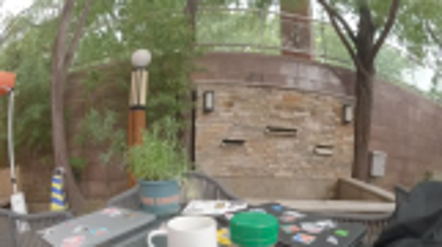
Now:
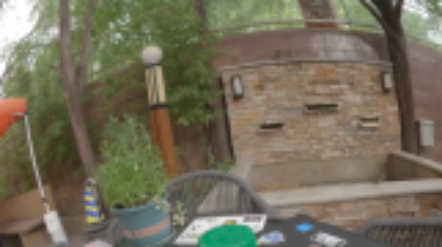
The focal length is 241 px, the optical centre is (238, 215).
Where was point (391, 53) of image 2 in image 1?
[357, 88]
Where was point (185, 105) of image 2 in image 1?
[160, 111]
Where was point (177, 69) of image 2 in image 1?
[158, 75]
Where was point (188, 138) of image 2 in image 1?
hidden
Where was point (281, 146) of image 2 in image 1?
[239, 162]
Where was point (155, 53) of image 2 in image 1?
[144, 56]
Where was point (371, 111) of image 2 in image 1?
[328, 139]
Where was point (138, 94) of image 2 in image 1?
[116, 93]
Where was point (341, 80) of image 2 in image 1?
[305, 109]
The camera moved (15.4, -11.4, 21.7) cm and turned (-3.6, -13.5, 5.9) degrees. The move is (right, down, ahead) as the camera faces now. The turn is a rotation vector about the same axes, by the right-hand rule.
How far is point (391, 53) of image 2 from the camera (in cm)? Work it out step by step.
Same point in image 1: (357, 88)
Lens distortion: too large to triangulate
Depth ≈ 239.1 cm
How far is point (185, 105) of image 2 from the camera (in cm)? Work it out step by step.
Same point in image 1: (160, 111)
Lens distortion: too large to triangulate
Depth ≈ 252.6 cm
